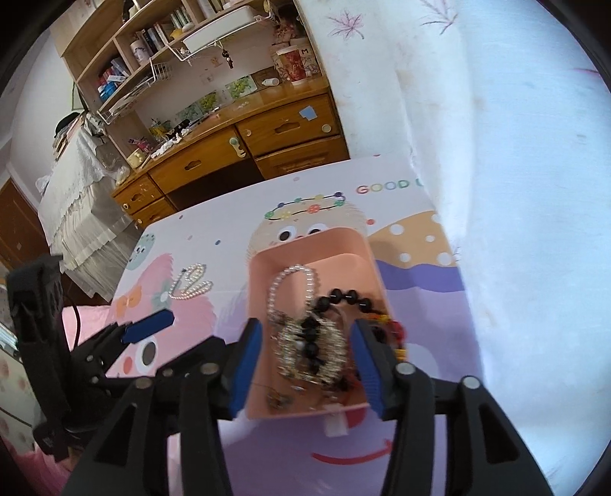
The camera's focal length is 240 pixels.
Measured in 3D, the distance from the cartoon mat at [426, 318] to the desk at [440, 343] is 3 cm.
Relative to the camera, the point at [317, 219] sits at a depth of 33 cm.
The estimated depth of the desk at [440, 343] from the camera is 18 cm.
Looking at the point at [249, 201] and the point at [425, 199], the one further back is the point at [249, 201].
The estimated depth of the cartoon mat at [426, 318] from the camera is 20 cm.
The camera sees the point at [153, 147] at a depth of 110 cm.
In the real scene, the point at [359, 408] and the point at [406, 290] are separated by 13 cm, point to point.
